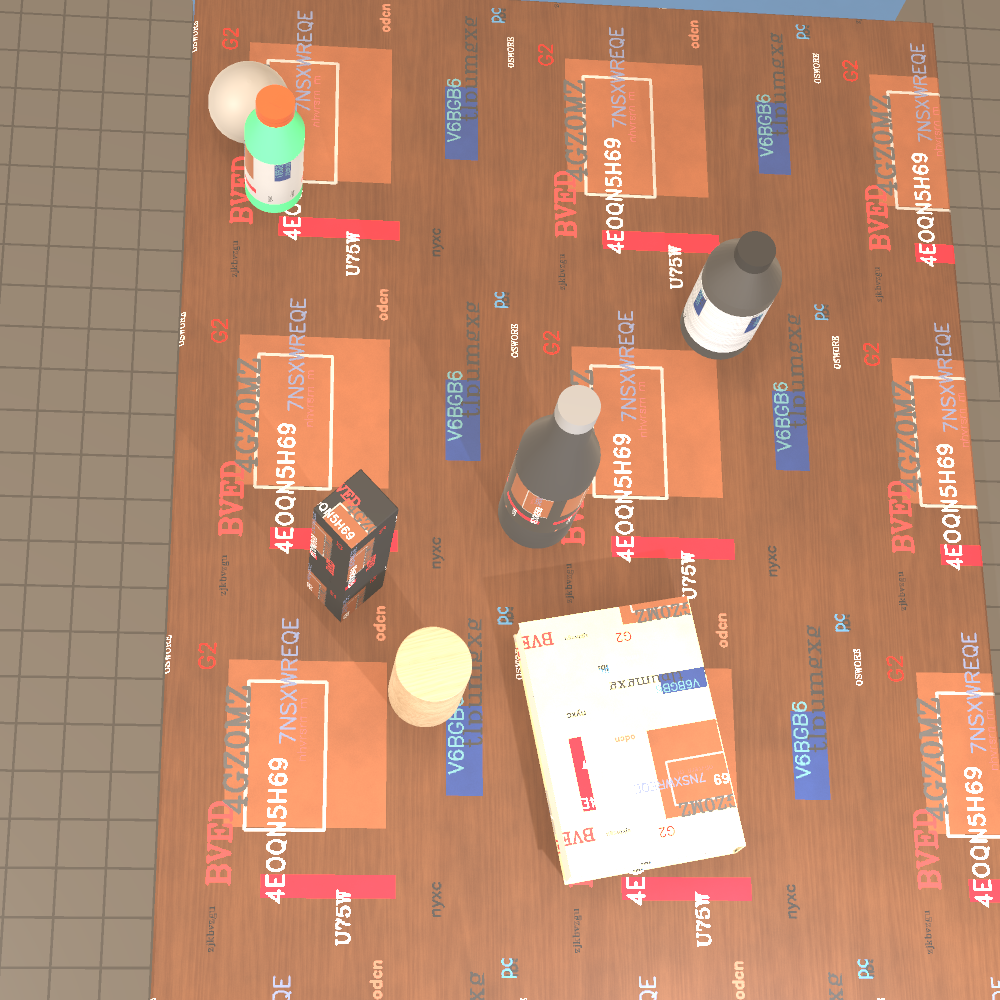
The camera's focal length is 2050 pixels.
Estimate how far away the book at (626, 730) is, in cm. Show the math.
Real span ≈ 19.8 cm
Edges: (602, 610), (655, 867)
Span in pixels = √((655 - 602)² + (867 - 610)²) = 262 px
Distance = focal length · real span / span in pixels = 2050 · 19.8 / 262 = 154.9 cm
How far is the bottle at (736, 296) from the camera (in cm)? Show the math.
Real span ≈ 5.9 cm
Edges: (698, 277), (766, 311)
Span in pixels = √((766 - 698)² + (311 - 277)²) = 76 px
Distance = focal length · real span / span in pixels = 2050 · 5.9 / 76 = 159.1 cm
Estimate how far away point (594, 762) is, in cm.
152.5
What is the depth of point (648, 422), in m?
1.657
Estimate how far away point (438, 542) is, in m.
1.603
